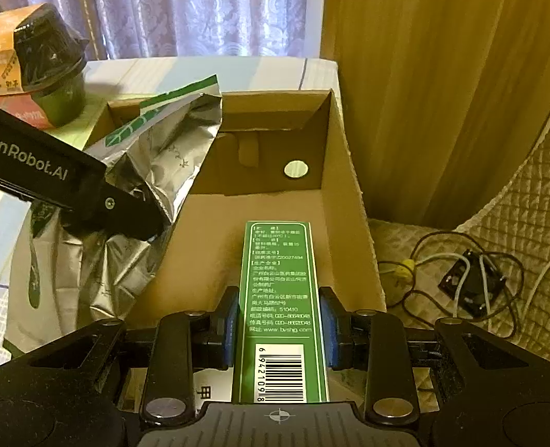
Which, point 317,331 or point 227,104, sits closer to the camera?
point 317,331

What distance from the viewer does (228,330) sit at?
103 millimetres

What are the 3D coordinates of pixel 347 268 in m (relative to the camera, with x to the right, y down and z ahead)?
(0.055, 0.034, 0.289)

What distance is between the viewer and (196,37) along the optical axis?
139.3 cm

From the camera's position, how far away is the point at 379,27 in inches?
21.40

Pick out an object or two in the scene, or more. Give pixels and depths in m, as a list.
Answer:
- dark-lidded green jar [57, 73]: 0.418 m
- narrow green printed carton [280, 301]: 0.127 m

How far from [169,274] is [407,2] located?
51.4cm

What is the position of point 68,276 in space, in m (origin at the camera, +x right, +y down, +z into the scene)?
(-0.089, 0.024, 0.150)

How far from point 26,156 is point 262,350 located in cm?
9.2

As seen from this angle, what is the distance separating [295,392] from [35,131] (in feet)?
0.348

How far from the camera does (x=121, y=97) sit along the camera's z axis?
1.755 feet

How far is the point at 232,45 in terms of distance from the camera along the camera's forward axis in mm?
1413

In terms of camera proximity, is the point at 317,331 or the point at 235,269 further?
the point at 235,269

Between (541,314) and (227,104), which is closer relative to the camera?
(227,104)

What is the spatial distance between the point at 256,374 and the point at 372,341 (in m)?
0.040

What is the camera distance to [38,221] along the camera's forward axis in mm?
158

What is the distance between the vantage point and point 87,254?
0.155 m

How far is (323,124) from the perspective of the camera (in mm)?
346
